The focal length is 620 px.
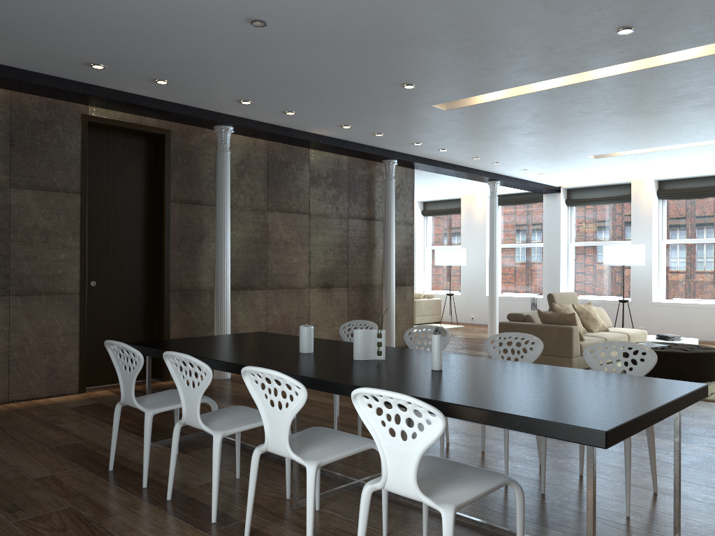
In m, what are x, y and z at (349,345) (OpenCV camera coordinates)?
(-0.06, 0.54, 4.31)

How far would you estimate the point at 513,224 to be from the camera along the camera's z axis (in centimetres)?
1415

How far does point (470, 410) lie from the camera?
239cm

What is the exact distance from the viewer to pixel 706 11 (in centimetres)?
414

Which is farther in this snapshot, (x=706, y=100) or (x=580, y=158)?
(x=580, y=158)

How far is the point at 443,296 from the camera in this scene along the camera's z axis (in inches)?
592

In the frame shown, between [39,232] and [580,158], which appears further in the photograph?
[580,158]

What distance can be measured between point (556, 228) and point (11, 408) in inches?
420

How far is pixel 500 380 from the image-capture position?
2971 mm

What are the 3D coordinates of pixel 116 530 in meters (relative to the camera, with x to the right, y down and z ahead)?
(-1.15, 1.26, 2.97)

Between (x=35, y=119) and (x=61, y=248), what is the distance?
1248 mm

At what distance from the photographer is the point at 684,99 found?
20.5 feet

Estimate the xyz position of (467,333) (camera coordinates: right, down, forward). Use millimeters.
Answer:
(2192, 1301, 12342)

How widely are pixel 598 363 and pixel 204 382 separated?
2.31 meters

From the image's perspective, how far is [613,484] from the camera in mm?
3652

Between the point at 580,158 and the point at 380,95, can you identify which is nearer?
the point at 380,95

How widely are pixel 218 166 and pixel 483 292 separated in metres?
8.62

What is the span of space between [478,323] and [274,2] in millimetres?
11253

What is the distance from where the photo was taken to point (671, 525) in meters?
3.06

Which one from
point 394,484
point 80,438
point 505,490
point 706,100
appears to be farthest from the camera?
point 706,100

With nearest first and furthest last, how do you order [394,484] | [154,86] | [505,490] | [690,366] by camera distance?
[394,484]
[505,490]
[154,86]
[690,366]

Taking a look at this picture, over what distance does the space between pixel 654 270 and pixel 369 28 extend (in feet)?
30.7

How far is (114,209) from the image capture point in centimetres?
670
